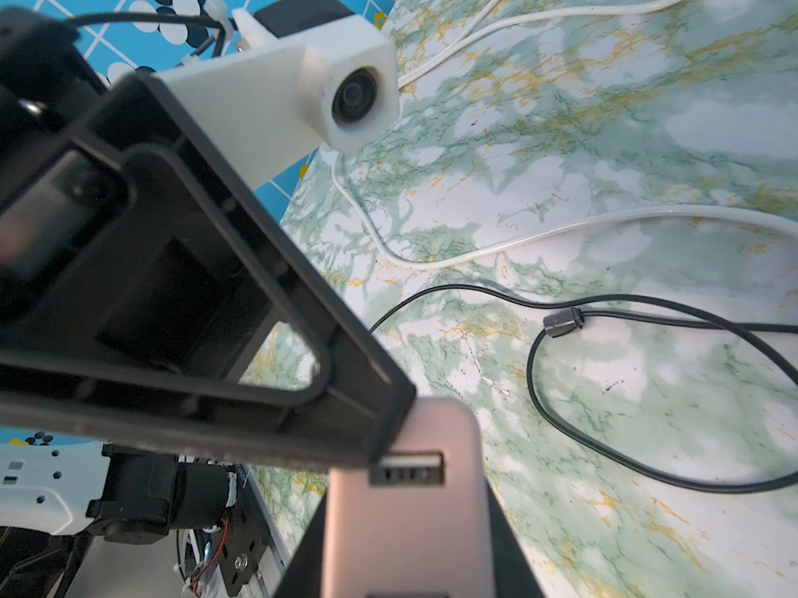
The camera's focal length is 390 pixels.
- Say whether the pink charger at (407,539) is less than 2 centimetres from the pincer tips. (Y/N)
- N
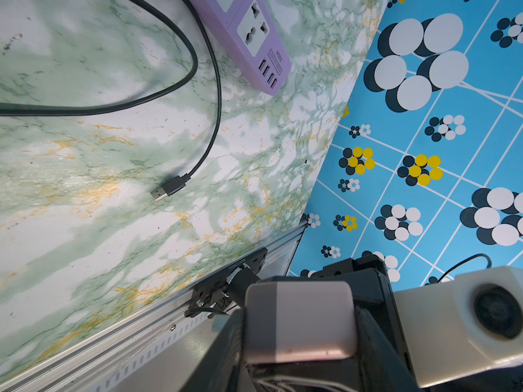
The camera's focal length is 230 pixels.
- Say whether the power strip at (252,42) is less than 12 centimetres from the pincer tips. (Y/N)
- N
